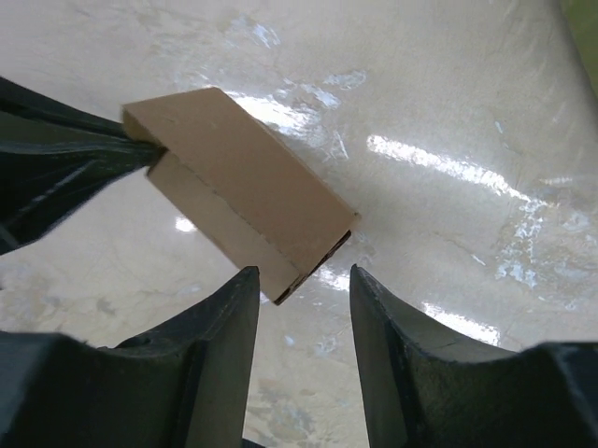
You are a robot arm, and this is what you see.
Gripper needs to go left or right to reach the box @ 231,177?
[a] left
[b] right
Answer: [a]
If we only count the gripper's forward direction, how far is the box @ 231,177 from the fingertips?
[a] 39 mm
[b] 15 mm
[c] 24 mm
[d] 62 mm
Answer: [a]
